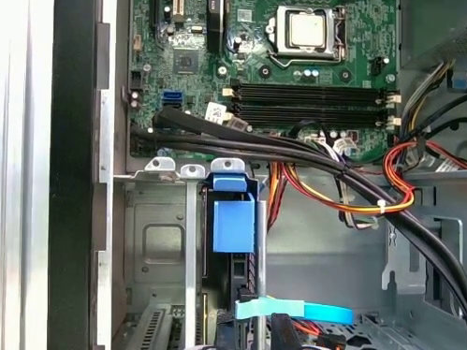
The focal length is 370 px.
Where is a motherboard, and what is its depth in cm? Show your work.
Position in the image: (260, 42)
Edge pixels: (129, 56), (396, 56)
Apparent span = 396 − 129 = 267 px
Real span ≈ 24.6 cm
Depth = focal length × real span ÷ apparent span = 370 × 24.6 ÷ 267 = 34.1 cm
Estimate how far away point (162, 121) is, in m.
0.282
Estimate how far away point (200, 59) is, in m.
0.329
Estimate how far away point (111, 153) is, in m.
0.176
